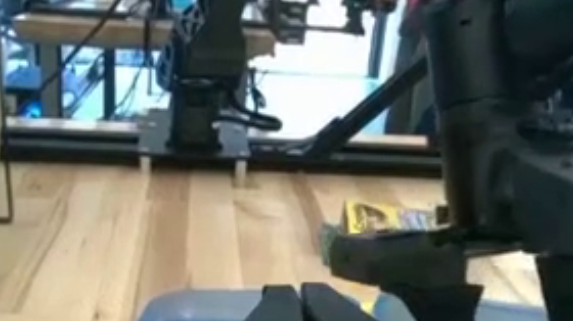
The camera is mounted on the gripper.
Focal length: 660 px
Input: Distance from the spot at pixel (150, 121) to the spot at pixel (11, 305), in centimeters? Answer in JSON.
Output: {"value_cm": 39.0}
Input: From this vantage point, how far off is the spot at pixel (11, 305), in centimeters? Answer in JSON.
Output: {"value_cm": 44.2}
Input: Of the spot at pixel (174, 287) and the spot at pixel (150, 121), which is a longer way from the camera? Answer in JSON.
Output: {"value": "spot at pixel (150, 121)"}
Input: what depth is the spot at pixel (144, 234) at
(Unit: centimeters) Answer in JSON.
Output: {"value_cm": 57.6}
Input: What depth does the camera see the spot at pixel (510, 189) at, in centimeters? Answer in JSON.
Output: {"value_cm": 31.8}
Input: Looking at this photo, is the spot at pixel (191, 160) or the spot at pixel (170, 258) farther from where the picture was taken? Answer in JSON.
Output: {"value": "spot at pixel (191, 160)"}
